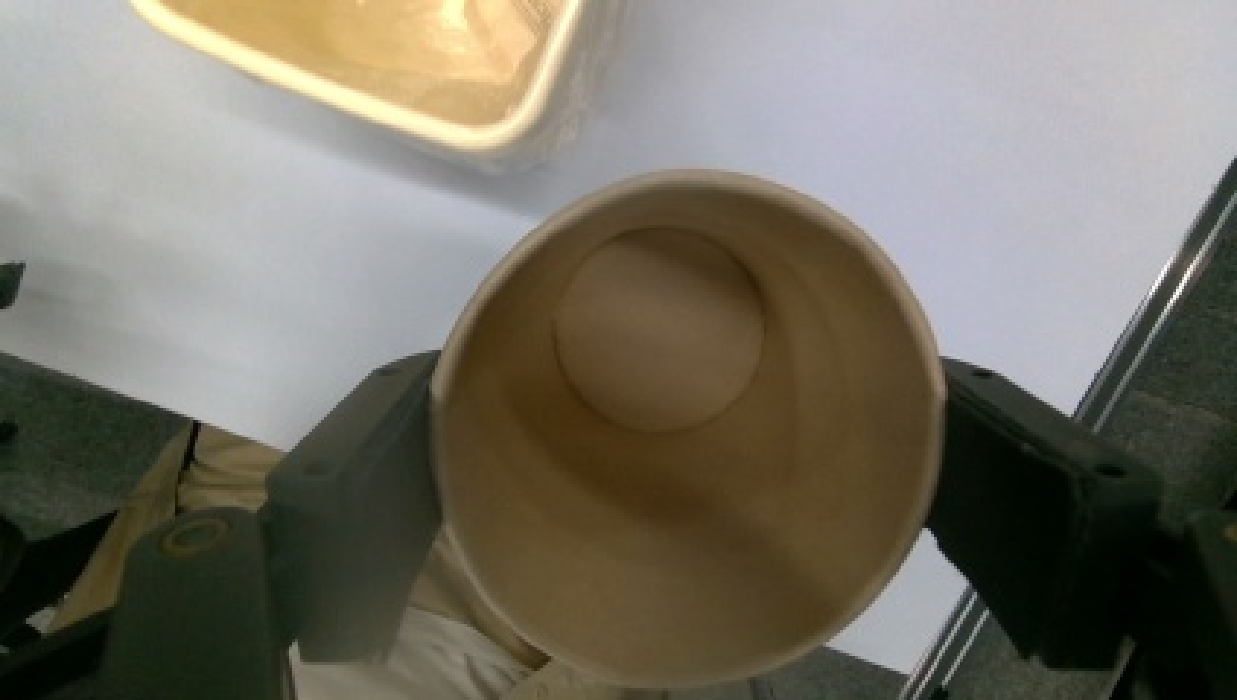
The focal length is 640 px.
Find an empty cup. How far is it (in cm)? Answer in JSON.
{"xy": [687, 438], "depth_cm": 17.7}
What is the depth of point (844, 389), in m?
0.120
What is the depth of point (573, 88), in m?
0.259
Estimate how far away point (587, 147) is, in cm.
36.6
